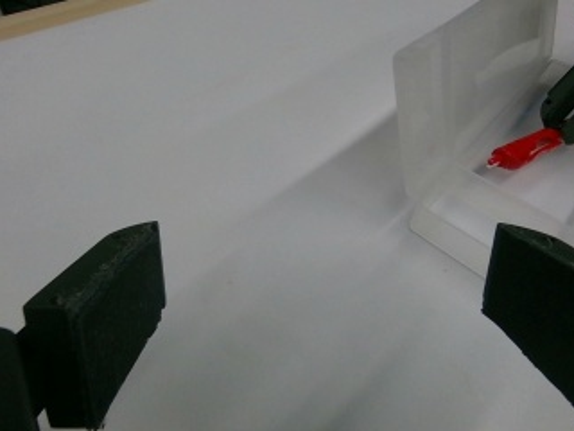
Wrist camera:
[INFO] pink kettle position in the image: Not in view.
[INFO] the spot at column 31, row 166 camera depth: 22.4 centimeters.
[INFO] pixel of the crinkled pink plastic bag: Not in frame.
